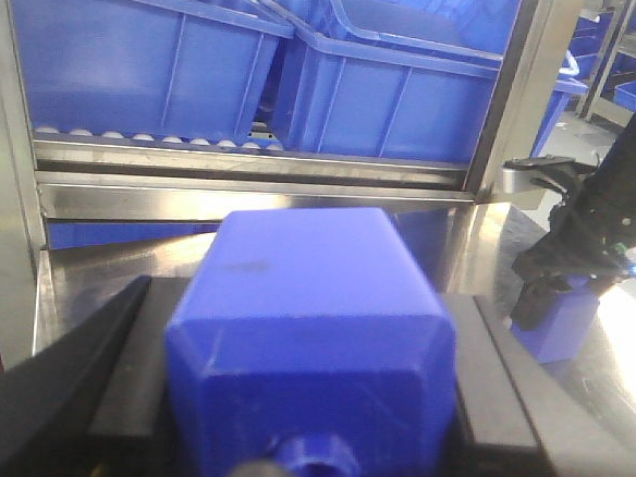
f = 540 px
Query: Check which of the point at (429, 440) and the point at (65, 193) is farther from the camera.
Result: The point at (65, 193)
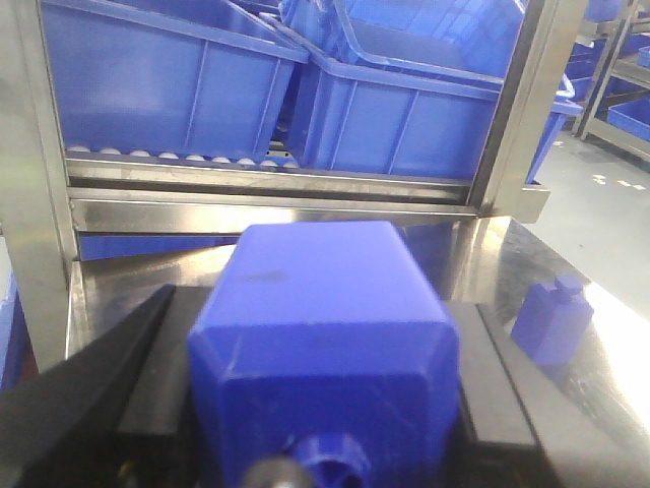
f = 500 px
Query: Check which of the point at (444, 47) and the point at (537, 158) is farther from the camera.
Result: The point at (444, 47)
